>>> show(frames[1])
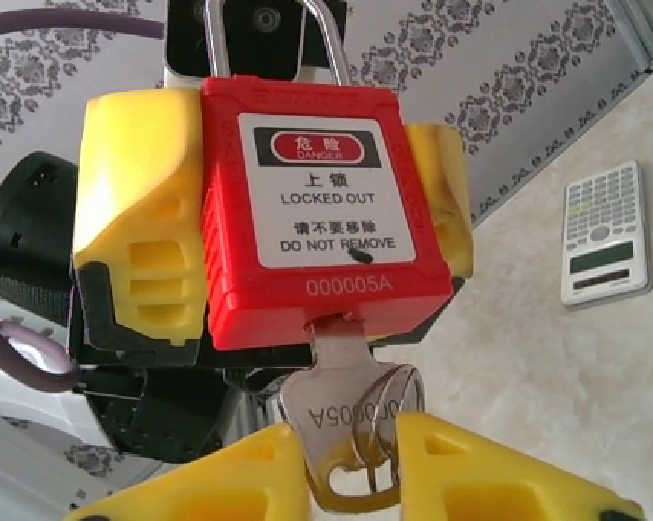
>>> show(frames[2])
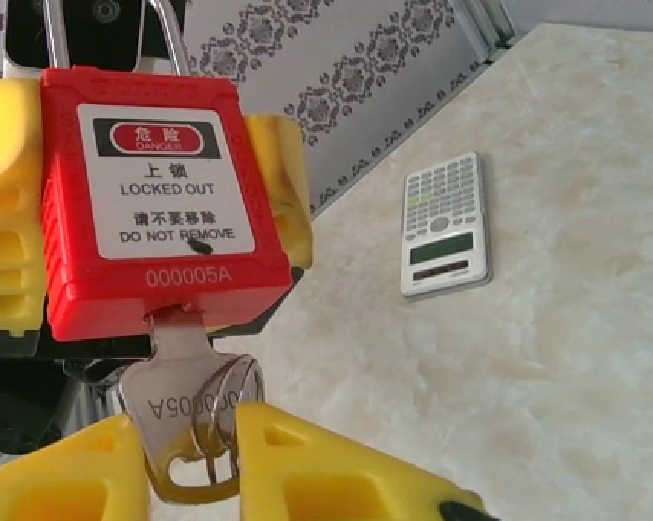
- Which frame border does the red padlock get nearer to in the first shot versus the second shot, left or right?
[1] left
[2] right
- 2
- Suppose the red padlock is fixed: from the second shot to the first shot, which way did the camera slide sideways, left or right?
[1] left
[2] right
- 1
